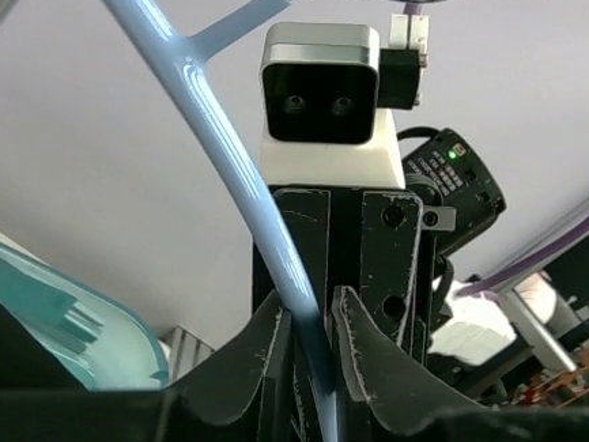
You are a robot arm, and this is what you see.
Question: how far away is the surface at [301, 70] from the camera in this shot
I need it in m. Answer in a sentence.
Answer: The surface at [301, 70] sits 0.189 m from the camera.

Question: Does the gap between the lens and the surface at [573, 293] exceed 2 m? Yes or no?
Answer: No

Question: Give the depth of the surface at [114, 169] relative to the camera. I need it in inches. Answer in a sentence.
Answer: Relative to the camera, the surface at [114, 169] sits at a depth of 28.4 in.

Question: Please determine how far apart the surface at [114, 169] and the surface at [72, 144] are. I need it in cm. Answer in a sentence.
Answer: The vector from the surface at [114, 169] to the surface at [72, 144] has a length of 6.0 cm.

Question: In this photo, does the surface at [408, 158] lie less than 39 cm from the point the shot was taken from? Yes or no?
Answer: Yes

